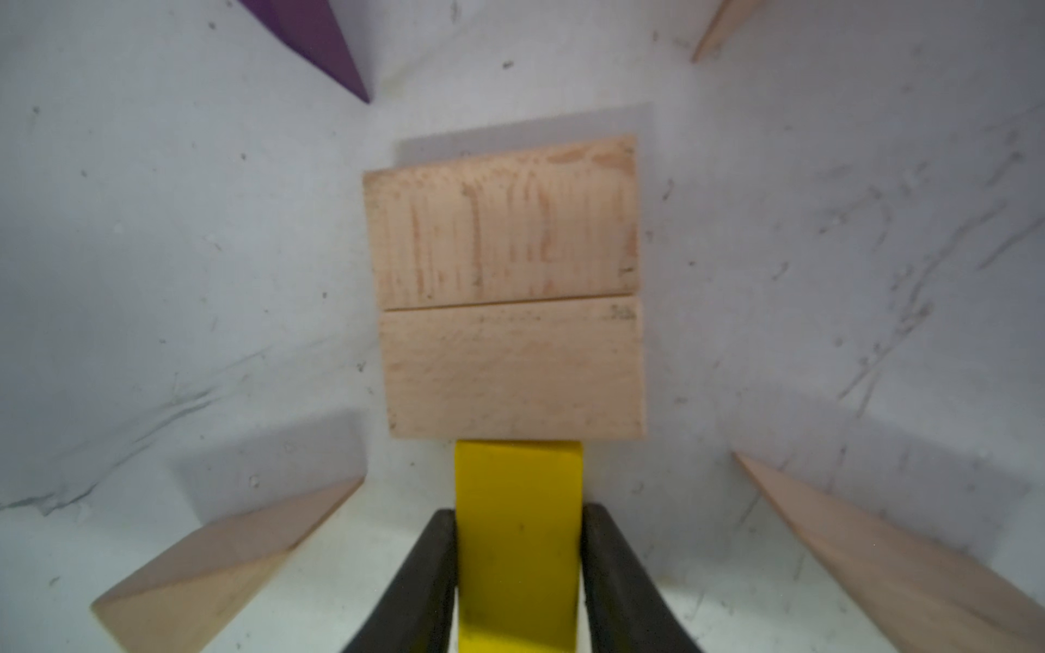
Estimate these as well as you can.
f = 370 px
Q1. Using depth, how far is the rectangular block at (531, 370) from the yellow bar at (517, 479)? Give it in cm.
A1. 2.4

Q2. Roughly how long would you say the rectangular block at (531, 370) is? Give it in cm.
A2. 5.9

Q3. For my lab report, what is the width of the rectangular block at (531, 370)? Give it in cm.
A3. 2.9

